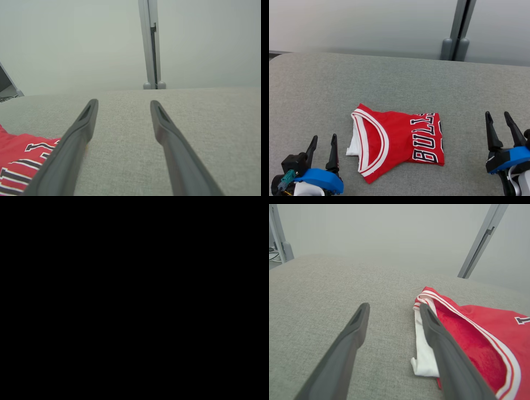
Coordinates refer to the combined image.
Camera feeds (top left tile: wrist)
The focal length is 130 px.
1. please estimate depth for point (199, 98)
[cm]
Roughly 30.4cm from the viewpoint.
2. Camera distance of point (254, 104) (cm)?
Somewhere near 25.9cm.
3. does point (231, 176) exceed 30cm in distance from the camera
No
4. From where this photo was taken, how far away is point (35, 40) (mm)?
It's 683mm away.
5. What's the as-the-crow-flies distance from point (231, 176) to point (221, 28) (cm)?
~52.4cm
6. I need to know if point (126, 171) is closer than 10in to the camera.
Yes
